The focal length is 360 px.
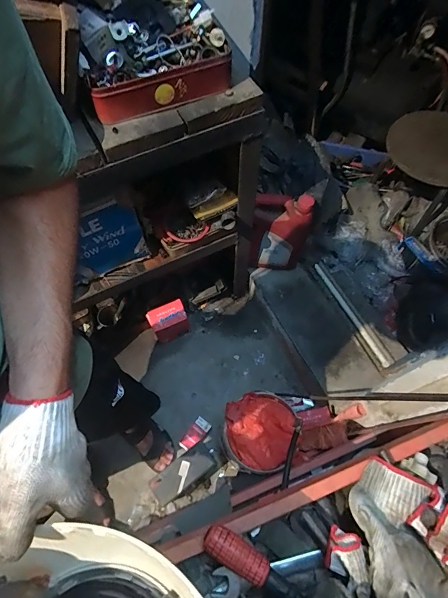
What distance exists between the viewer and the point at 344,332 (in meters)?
1.189

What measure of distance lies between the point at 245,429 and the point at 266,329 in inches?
19.88

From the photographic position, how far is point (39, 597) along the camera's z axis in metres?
0.315

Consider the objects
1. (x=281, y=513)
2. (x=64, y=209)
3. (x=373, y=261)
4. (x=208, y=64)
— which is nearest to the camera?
(x=64, y=209)

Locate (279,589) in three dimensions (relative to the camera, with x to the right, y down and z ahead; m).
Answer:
(0.059, 0.305, 0.375)

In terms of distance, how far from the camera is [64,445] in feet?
0.925

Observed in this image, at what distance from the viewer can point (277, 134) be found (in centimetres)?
119.7

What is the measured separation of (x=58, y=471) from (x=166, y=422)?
102.5 centimetres

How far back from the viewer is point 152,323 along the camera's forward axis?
123.2 centimetres

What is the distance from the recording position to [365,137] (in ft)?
4.982

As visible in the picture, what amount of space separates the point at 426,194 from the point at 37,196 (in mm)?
1445

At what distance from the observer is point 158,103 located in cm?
60.9

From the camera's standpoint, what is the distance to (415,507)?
1.300 ft

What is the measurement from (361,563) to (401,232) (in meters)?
1.406

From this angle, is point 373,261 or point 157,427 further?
point 373,261

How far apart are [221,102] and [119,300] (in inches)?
33.71

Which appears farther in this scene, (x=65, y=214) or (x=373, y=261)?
(x=373, y=261)

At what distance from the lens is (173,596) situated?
12.62 inches

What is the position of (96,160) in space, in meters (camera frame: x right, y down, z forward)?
(-0.214, -0.232, 0.598)

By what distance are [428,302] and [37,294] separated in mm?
1234

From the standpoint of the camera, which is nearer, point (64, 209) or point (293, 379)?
point (64, 209)

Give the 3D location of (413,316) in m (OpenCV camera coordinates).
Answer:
(0.664, 0.062, 1.250)

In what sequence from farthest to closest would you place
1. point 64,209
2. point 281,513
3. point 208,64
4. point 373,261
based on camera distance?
1. point 373,261
2. point 208,64
3. point 281,513
4. point 64,209
